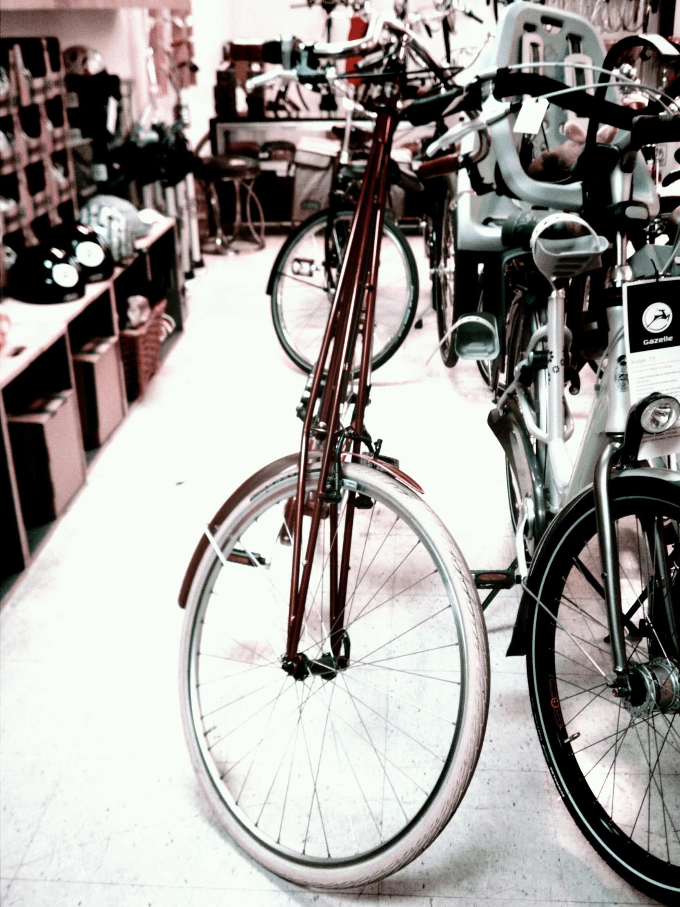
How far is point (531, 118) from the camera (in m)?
1.238
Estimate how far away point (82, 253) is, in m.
2.920
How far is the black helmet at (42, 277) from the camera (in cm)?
271.9
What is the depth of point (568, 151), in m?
1.893
